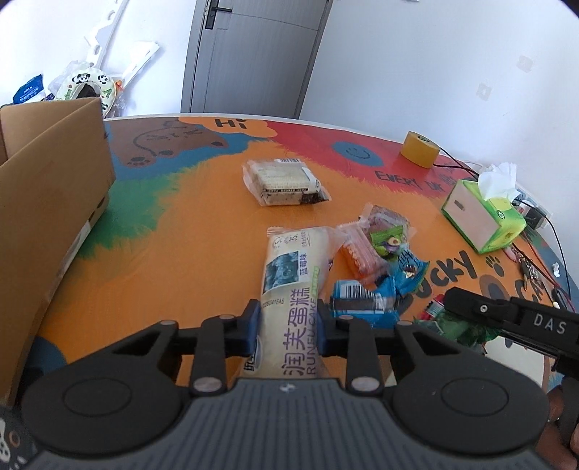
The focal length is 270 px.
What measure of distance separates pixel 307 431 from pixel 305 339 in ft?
0.249

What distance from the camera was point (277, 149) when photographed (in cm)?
37.3

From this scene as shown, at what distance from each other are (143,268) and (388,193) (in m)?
0.316

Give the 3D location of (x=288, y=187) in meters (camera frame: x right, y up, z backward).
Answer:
(0.001, 0.053, -0.256)

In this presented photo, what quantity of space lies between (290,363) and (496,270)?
1.118 ft

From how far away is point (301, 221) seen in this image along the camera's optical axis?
0.260 meters

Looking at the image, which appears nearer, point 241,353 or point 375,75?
point 241,353

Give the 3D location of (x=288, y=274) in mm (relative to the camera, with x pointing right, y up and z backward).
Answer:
(1, -18, -148)

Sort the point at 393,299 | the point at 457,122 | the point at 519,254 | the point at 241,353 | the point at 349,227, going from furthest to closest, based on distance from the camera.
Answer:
the point at 457,122 > the point at 519,254 > the point at 349,227 > the point at 393,299 > the point at 241,353

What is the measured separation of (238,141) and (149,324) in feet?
0.955

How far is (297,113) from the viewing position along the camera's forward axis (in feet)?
6.226

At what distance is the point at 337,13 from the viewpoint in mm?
1271

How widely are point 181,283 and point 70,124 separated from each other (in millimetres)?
136

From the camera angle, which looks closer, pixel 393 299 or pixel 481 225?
pixel 393 299

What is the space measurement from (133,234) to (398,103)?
118.1 cm

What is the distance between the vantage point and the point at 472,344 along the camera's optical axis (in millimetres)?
145

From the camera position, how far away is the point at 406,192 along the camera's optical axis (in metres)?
0.374

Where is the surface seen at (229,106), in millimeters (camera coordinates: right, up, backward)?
(-404, 953, -1694)

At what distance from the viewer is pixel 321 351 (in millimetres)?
103

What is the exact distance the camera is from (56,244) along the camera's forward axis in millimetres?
123

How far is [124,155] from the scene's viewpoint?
0.923ft

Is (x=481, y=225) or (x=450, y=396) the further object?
(x=481, y=225)

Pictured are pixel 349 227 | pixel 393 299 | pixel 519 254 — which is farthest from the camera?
pixel 519 254
